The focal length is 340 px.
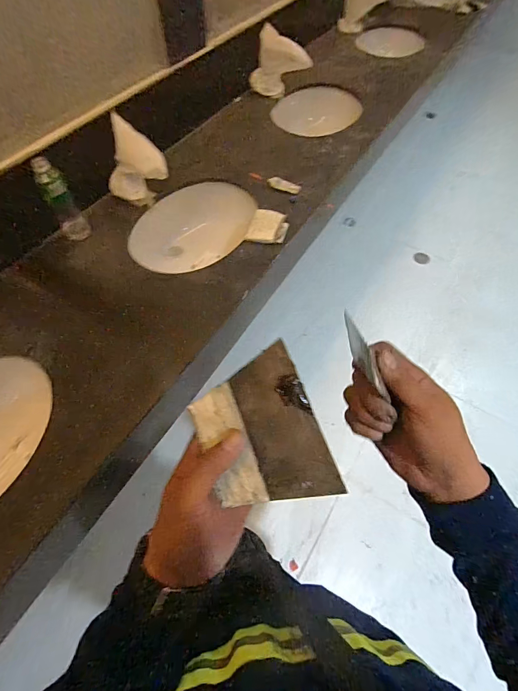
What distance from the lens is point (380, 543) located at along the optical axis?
1.270 m

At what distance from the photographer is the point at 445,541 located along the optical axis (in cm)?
32.6

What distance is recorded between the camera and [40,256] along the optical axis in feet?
3.069

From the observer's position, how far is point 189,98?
4.134 ft

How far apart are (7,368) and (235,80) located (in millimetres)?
1323

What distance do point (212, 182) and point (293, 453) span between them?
1.157m

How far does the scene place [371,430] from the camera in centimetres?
30.3

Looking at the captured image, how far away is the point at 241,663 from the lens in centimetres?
28.1

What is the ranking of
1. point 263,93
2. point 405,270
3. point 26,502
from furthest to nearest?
point 405,270, point 263,93, point 26,502

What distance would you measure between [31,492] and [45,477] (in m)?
0.035

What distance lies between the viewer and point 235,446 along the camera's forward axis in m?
0.252

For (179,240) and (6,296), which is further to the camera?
(179,240)

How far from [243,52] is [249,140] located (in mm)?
386

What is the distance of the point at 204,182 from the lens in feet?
3.842

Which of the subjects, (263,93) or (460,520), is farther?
(263,93)

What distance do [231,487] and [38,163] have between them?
928mm

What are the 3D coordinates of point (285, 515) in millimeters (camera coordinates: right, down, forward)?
(104, 670, 1345)

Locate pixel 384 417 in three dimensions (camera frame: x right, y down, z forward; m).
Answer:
(0.103, 0.059, 0.281)

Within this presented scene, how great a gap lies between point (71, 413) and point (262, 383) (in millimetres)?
683

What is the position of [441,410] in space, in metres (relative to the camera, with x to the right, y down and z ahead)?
(0.151, 0.053, 0.282)

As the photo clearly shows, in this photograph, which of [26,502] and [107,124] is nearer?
[26,502]

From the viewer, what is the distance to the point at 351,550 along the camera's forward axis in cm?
129.7

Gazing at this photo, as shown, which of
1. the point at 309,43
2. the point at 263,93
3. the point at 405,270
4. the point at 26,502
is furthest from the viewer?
the point at 405,270
